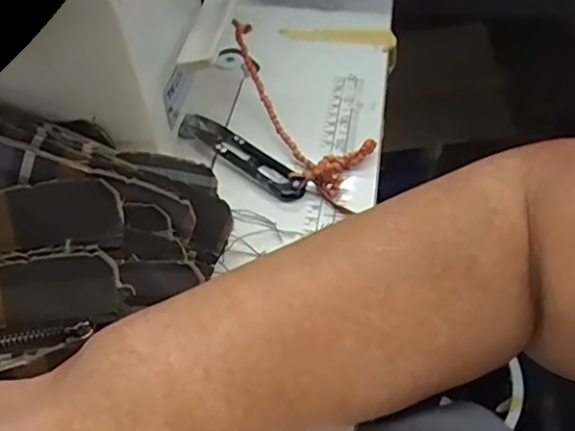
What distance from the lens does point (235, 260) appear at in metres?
0.32

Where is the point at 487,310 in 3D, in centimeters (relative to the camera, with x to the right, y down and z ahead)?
(8.5, 4.0, 23.9)

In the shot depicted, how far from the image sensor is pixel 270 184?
349 millimetres

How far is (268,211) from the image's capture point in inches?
13.34

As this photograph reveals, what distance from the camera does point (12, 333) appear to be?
0.837 ft

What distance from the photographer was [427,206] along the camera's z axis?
24.6cm

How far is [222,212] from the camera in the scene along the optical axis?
30.3cm

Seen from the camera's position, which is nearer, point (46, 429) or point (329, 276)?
point (46, 429)

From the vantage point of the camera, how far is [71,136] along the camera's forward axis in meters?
0.31

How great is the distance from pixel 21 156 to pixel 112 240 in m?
0.06

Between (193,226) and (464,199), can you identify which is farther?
(193,226)

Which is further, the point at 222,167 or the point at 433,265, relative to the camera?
the point at 222,167

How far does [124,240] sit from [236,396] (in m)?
0.10

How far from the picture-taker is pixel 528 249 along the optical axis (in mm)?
237

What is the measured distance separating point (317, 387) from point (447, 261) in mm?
75

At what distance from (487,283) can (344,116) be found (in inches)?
7.62

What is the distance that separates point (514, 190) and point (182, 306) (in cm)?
15.0

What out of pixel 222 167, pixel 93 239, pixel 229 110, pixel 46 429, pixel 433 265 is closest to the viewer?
pixel 46 429

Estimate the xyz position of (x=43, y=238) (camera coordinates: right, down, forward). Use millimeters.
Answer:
(-116, 11, 269)

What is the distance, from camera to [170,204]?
286mm

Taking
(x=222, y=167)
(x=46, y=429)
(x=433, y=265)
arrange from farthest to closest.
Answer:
(x=222, y=167) → (x=433, y=265) → (x=46, y=429)

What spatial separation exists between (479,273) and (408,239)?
0.03 m

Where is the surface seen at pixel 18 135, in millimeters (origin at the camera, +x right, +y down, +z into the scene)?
(-137, -41, 289)
